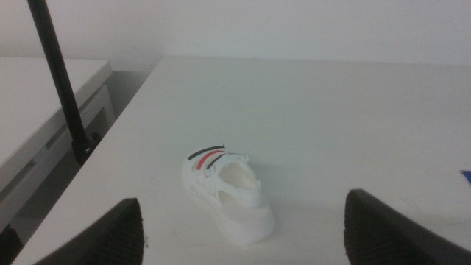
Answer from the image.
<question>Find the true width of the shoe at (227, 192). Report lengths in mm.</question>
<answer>52</answer>
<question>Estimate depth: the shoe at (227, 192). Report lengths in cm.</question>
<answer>28.3</answer>
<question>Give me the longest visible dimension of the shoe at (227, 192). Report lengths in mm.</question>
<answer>105</answer>
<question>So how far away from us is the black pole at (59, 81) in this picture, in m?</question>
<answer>0.448</answer>
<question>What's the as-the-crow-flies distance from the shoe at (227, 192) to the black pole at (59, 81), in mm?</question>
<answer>306</answer>
